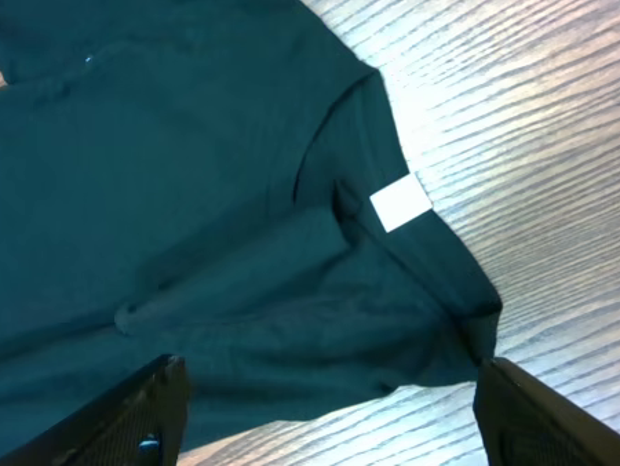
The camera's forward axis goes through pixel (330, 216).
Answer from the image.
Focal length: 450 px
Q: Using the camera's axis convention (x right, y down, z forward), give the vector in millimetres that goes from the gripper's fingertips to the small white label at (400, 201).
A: [47, -44, 209]
